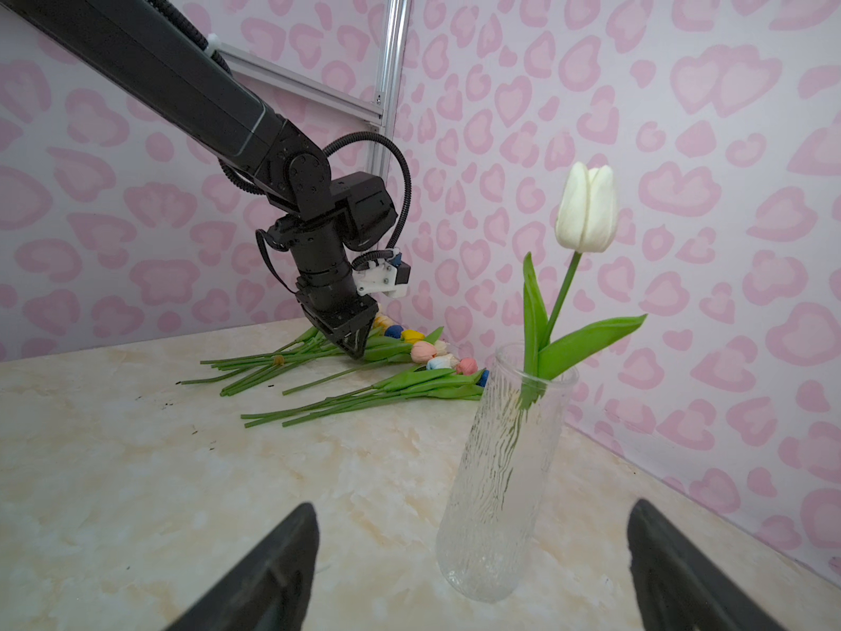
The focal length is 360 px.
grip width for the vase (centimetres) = 7.1
